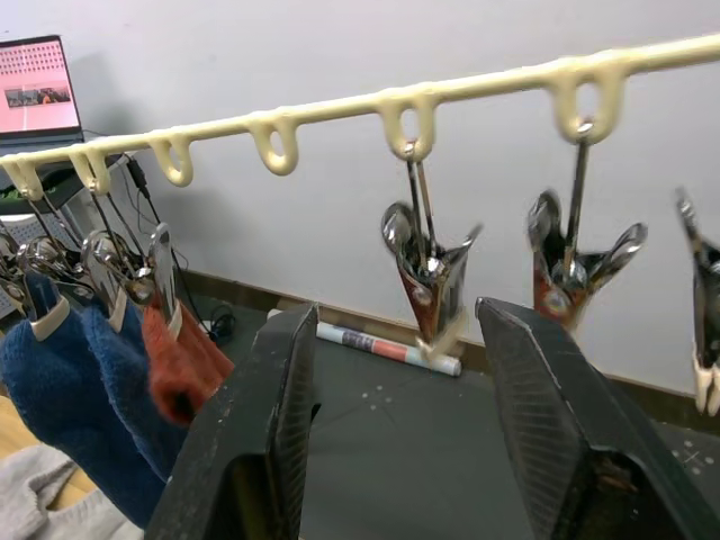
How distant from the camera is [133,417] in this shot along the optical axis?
0.202 metres

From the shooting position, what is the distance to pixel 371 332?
1.218 meters

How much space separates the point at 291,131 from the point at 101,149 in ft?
0.253

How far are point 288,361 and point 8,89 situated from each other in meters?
1.341

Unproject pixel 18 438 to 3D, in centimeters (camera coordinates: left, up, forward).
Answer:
(28.2, -14.2, 35.7)

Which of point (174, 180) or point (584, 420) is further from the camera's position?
point (174, 180)

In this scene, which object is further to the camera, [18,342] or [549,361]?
[18,342]

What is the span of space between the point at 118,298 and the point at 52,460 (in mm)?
220

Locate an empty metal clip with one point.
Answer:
[431, 276]

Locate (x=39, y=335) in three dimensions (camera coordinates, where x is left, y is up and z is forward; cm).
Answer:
(14.8, -3.2, 20.0)

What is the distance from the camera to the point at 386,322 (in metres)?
1.183

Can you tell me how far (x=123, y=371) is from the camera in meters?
0.194

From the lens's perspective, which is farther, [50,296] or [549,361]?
[50,296]

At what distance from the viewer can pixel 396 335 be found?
118.5 centimetres

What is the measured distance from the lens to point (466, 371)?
1.124 m

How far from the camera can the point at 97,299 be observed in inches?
7.43

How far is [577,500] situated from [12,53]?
1.369 metres

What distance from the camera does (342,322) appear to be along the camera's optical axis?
125.1 centimetres
